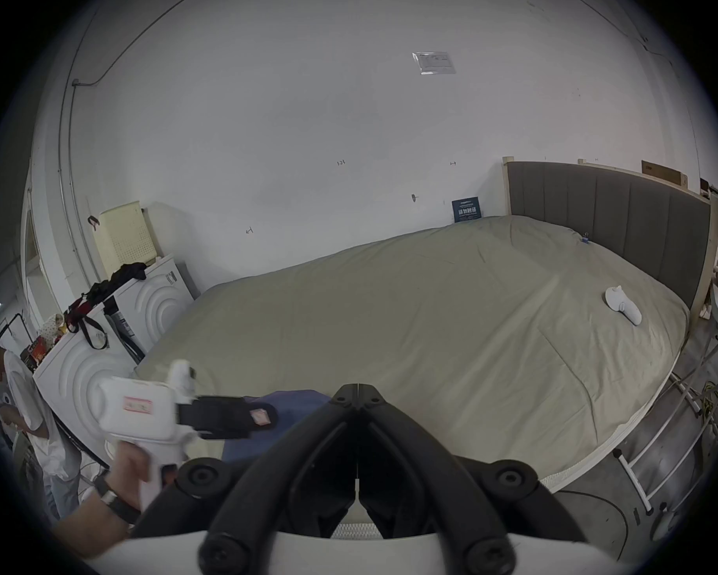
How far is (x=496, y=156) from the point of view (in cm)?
101.2

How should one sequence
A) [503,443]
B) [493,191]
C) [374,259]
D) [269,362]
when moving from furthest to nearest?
[493,191] > [374,259] > [269,362] > [503,443]

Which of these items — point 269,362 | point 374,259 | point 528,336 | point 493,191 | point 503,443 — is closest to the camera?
point 503,443

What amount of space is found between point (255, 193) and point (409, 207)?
0.881 m

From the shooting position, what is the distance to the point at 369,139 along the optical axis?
1.003 meters

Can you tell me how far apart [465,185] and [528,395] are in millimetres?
1181

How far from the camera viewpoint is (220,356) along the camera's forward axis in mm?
582

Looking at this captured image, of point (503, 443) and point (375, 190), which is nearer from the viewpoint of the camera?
point (503, 443)

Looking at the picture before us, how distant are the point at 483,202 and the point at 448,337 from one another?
42.82 inches

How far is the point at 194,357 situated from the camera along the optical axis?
0.604 metres

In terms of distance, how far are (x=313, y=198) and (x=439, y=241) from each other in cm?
70.3

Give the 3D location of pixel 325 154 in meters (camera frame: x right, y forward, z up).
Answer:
(-0.177, 1.039, 0.700)

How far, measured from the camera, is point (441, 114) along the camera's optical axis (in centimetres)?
92.6

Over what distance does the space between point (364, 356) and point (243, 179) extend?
119.3 centimetres

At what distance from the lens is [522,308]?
0.434 m

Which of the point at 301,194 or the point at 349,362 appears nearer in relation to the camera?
the point at 349,362

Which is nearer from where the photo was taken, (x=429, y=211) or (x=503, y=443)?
(x=503, y=443)

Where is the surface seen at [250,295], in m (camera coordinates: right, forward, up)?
(-0.505, 0.961, -0.036)

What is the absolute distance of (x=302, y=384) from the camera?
43.0cm

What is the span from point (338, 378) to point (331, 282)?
18.50 inches

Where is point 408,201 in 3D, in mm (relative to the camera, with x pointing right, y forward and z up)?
(270, 1155, 476)

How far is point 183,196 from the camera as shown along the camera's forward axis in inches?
42.82

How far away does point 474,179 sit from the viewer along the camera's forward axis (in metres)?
1.085
